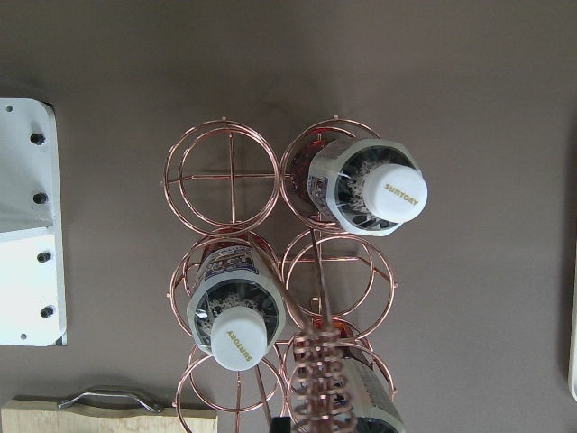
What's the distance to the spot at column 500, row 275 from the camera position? 441 mm.
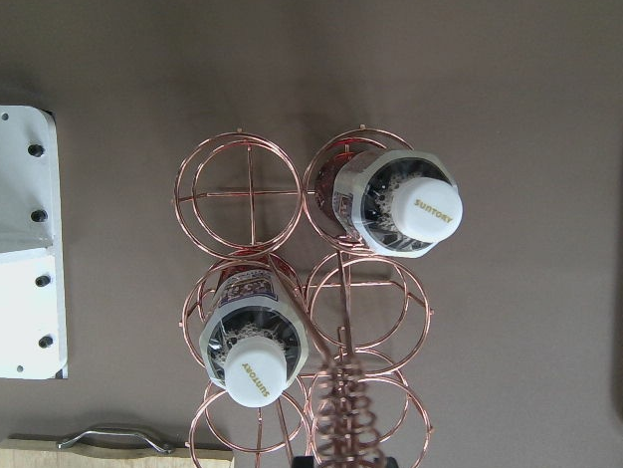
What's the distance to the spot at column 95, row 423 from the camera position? 466 mm.
